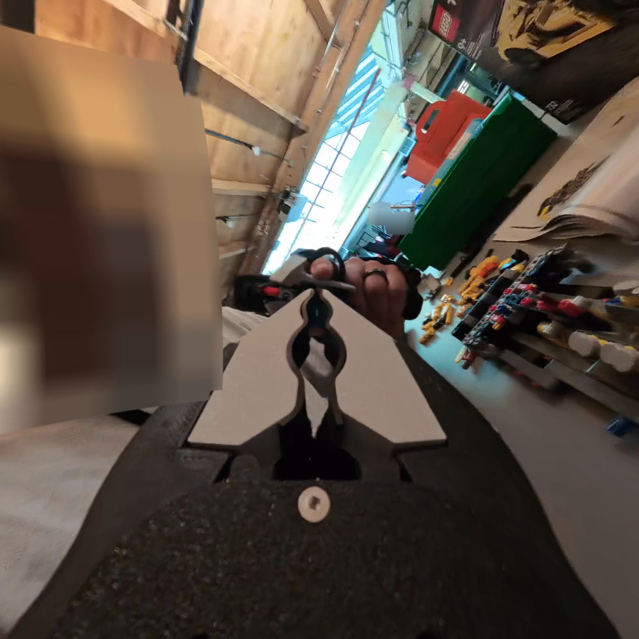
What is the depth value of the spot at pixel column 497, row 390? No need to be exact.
19 cm
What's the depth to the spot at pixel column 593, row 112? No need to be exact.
35 cm
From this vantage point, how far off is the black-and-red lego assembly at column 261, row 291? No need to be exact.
19 cm
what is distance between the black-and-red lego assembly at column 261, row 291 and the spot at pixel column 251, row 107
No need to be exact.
469 cm
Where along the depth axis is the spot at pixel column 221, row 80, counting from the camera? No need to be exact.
311 cm
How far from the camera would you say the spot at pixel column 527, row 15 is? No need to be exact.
31 cm
